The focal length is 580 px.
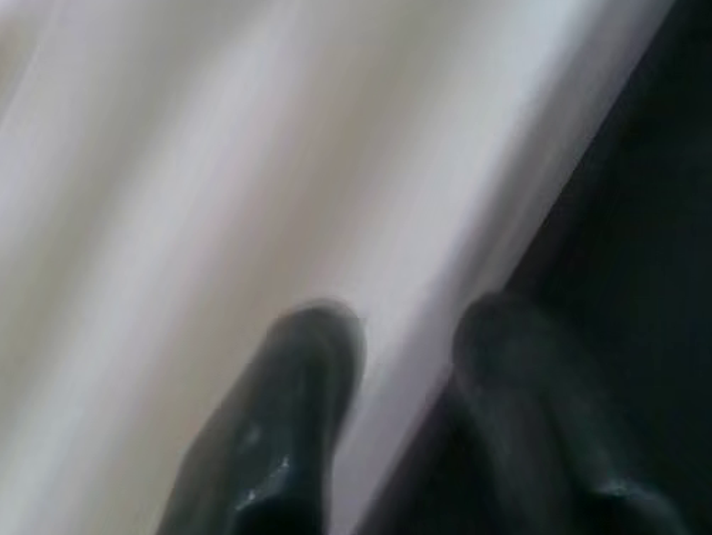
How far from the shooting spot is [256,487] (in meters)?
0.058

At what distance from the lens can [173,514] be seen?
6.0 centimetres

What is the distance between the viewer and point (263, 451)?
6.1 centimetres

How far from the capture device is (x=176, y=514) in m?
0.059

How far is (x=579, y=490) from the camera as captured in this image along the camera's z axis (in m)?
0.057

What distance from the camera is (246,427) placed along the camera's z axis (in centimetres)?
6.3

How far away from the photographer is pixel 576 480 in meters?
0.058

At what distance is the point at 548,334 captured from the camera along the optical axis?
0.079m
